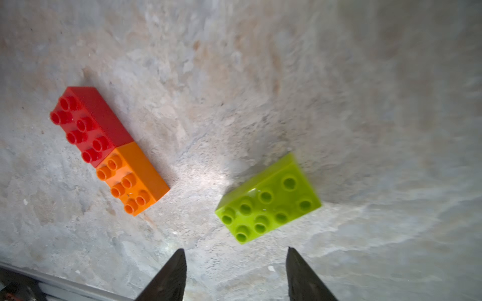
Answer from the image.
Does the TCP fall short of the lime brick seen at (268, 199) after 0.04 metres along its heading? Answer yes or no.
No
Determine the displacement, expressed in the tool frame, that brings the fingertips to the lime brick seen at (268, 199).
Right: 0.021 metres, up: 0.021 metres and forward: 0.020 metres
